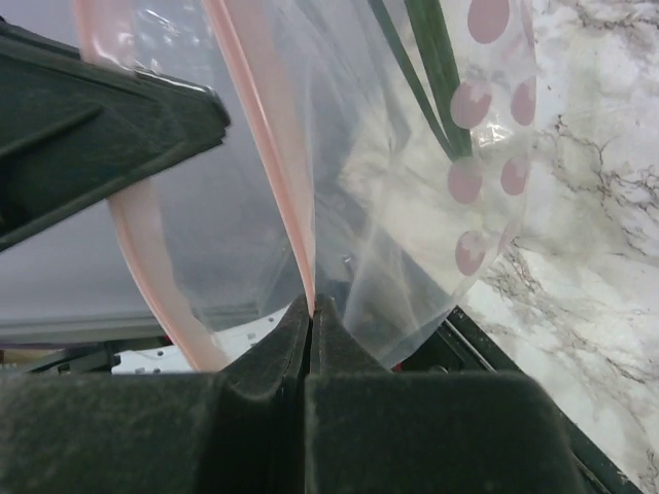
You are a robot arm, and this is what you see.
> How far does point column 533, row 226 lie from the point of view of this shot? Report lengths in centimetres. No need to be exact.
41 centimetres.
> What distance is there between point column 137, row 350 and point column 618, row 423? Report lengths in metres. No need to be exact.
0.44 metres.
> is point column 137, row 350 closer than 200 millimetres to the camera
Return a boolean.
False
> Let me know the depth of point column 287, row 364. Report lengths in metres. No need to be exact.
0.08 metres.
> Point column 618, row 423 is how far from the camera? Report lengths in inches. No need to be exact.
14 inches.
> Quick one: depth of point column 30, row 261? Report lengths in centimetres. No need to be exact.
53 centimetres.
